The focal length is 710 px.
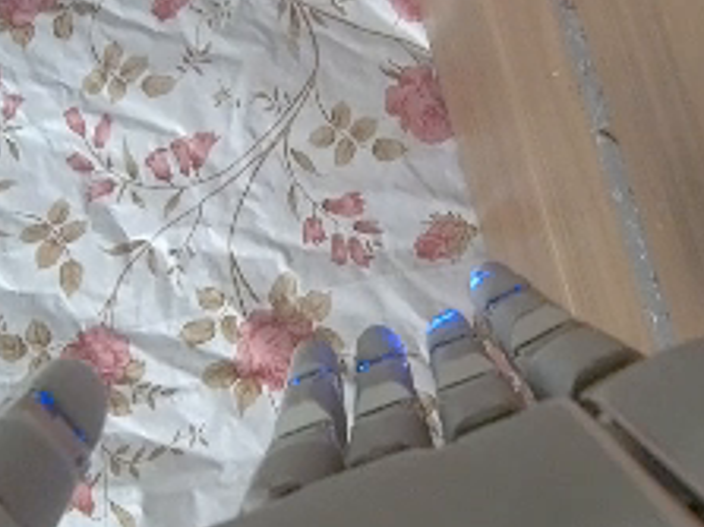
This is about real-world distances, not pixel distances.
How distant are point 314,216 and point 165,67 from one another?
0.16 m

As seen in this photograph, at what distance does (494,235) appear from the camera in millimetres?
499

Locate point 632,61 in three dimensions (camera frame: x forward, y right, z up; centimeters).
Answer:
(23.8, 9.4, 6.2)

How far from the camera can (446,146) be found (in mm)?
540

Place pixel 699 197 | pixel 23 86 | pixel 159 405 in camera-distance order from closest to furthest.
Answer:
1. pixel 699 197
2. pixel 159 405
3. pixel 23 86

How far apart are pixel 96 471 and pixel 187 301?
0.408ft

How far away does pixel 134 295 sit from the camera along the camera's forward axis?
520mm

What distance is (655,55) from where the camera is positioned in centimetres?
22.1

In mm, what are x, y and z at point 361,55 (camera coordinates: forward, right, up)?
(559, 8, 149)

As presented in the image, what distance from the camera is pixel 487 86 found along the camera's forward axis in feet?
1.38

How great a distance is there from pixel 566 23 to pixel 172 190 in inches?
13.28

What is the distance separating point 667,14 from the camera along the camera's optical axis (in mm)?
209

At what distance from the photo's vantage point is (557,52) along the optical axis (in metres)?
0.30

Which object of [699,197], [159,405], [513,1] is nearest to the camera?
[699,197]

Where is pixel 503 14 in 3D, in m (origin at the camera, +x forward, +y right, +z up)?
(0.360, 0.077, 0.115)

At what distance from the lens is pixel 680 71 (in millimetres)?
209

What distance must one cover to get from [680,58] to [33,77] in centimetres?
49.5

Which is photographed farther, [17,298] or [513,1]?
[17,298]

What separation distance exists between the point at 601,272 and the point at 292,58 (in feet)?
1.07

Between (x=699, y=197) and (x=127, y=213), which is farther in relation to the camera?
(x=127, y=213)

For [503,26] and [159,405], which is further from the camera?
[159,405]

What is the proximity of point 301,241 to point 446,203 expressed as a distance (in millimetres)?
112

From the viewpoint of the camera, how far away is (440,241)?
1.733 feet
